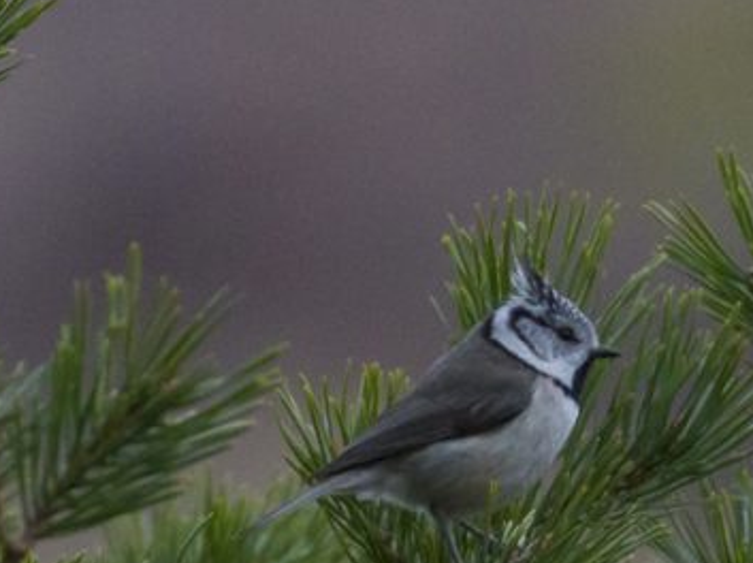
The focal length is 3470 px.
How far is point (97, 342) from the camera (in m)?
0.683
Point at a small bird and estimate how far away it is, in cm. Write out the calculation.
Pixel: (476, 412)
Endpoints: (259, 523), (594, 327)
Size in pixels = sqrt((594 - 259)^2 + (523 - 327)^2) = 388 px
True size ≈ 11.3 cm
Depth = focal length * true size / size in pixels = 3470 * 11.3 / 388 = 101.1 cm
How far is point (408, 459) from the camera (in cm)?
96.6
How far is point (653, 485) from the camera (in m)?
0.934
